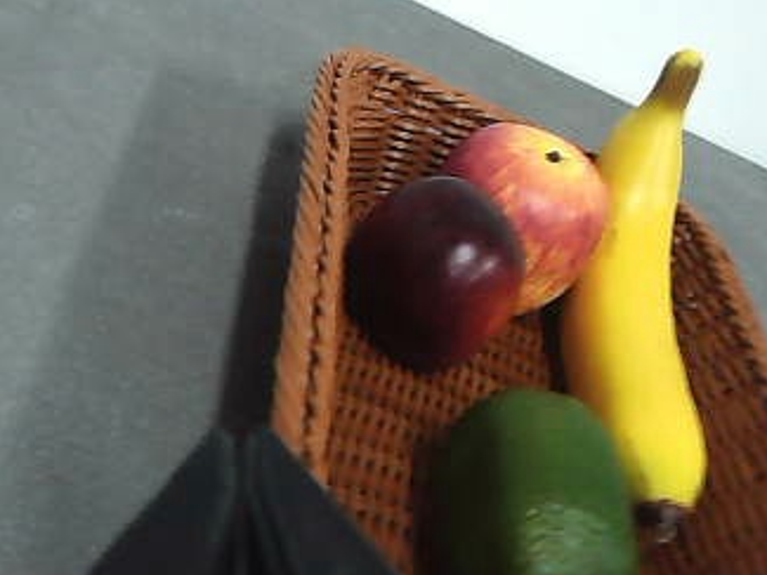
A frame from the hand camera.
Which side of the dark red-purple fruit at (435, 269), left or right as the camera sees it, would you poke so that it slides closer to the banana at (631, 321)?
(1) left
(2) right
(1) left

If a printer prints this photo starting from its top edge, which of the dark red-purple fruit at (435, 269) or the dark green avocado at (532, 517) gets printed first?
(1) the dark red-purple fruit
(2) the dark green avocado
(1) the dark red-purple fruit

If the picture were mirrored vertically, on which side of the banana at (631, 321) would the dark red-purple fruit at (435, 269) show up, right or left?
(1) right
(2) left
(2) left

With y pointing up, when moving the mouse from the banana at (631, 321) to the dark green avocado at (532, 517), is the vertical offset positive or negative?
(1) positive
(2) negative
(2) negative

